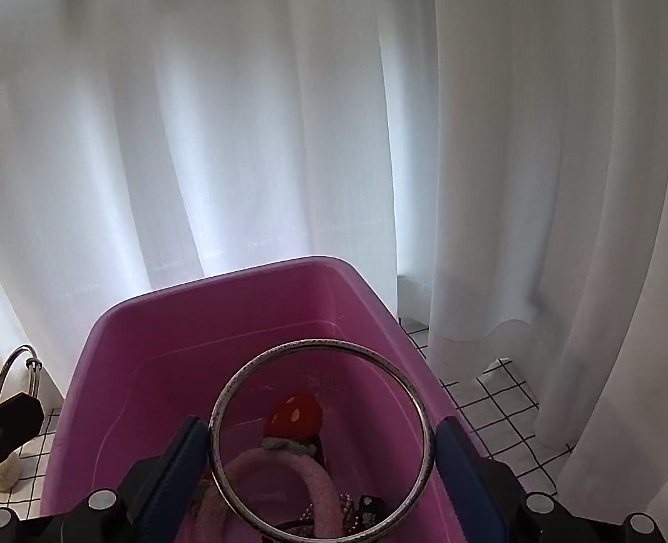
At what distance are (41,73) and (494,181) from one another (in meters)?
0.427

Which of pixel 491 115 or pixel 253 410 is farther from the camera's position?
pixel 253 410

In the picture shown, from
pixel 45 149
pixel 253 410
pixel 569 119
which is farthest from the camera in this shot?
pixel 253 410

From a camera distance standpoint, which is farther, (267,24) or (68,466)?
(267,24)

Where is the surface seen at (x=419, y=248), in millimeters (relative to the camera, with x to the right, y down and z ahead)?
(98, -28, 441)

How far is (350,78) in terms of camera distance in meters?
0.309

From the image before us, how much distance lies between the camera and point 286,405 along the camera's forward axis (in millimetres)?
344

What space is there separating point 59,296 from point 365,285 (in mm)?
290

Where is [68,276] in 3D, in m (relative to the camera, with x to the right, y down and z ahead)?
(-0.255, -0.005, 0.310)

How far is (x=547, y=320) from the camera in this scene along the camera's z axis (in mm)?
396

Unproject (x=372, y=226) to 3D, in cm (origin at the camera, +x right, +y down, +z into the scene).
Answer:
(3.9, -4.6, 38.9)

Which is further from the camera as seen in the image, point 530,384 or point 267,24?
point 530,384

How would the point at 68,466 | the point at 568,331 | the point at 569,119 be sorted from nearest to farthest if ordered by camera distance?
1. the point at 68,466
2. the point at 569,119
3. the point at 568,331

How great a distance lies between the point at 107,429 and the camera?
257 mm

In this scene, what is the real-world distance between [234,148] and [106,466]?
0.302 meters

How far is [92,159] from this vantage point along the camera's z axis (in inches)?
13.15

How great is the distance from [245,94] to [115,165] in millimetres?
134

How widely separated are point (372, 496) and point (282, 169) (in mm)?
328

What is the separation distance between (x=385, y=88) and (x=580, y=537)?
36.0 cm

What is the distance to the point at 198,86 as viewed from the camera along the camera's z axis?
31.4cm

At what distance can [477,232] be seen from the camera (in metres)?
0.360

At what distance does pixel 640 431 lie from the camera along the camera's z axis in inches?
8.17

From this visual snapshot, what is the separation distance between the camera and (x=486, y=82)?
0.950ft
